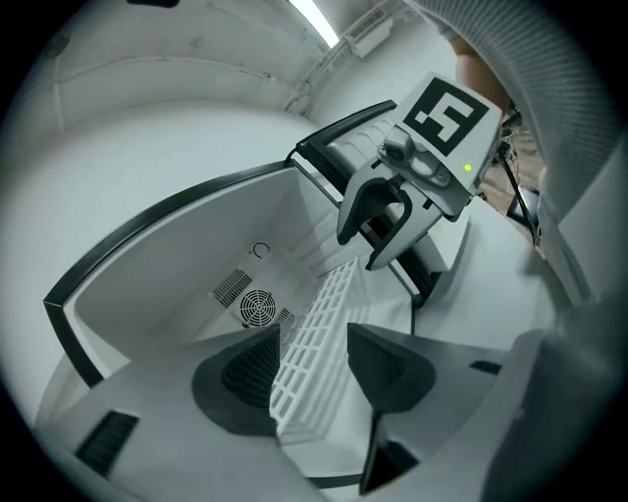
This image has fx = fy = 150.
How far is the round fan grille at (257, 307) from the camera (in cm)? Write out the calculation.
Physical span ≈ 8.0 cm
Edge pixels: (239, 307), (275, 307)
Apparent span = 275 − 239 = 36 px
Distance = focal length × physical span / apparent span = 150 × 8.0 / 36 = 33.3 cm
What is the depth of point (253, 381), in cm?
6.3
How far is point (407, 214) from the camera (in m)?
0.128
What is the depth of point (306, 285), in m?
0.414
